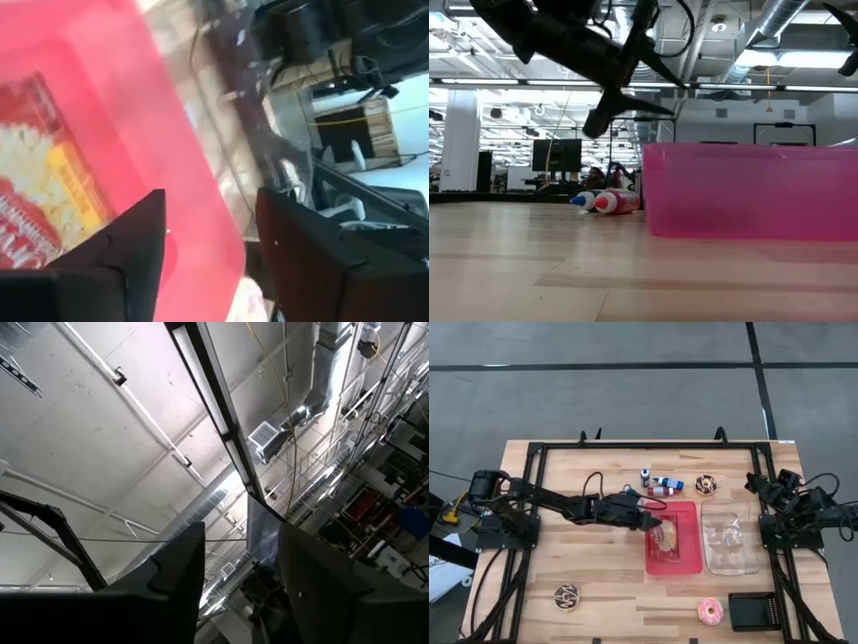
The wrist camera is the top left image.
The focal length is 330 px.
sideways move needed to align with the packet at x=13, y=196? No need to be exact. -> 0.11 meters to the left
the depth at the packet at x=13, y=196? No need to be exact. -> roughly 0.19 meters
